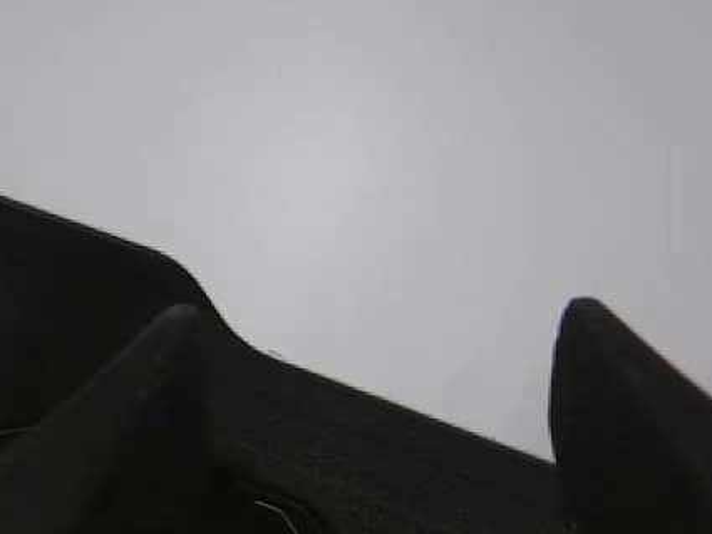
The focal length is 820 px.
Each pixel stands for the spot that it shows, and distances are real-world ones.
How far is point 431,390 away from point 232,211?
110mm

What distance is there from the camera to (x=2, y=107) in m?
0.367

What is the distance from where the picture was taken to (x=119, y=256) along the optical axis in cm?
110.3

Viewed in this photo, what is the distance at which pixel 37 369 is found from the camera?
1.072 m

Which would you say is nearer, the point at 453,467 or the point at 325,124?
the point at 325,124

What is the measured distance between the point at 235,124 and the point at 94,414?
0.277m

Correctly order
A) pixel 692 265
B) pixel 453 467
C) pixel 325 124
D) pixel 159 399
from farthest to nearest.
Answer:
pixel 453 467 → pixel 325 124 → pixel 692 265 → pixel 159 399

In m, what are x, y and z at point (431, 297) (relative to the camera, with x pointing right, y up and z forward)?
(0.030, -0.012, 0.326)

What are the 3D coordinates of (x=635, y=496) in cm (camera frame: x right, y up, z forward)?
(3.0, -2.5, 9.1)

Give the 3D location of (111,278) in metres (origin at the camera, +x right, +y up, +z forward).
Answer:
(-0.318, -0.014, 1.095)

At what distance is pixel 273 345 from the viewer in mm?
327

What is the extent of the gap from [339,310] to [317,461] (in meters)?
0.743

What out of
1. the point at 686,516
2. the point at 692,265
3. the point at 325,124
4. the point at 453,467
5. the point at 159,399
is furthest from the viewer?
the point at 453,467

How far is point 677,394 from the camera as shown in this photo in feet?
0.299

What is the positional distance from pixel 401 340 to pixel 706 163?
14.5 cm

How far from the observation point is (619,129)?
0.339m

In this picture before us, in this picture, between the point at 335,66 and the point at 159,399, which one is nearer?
the point at 159,399

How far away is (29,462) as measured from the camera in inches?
3.24

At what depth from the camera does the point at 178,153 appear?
0.354 metres

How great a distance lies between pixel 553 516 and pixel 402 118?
0.772m

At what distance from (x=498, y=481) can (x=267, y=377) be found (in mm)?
313

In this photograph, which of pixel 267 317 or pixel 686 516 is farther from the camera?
pixel 267 317

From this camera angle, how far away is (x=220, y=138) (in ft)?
1.161
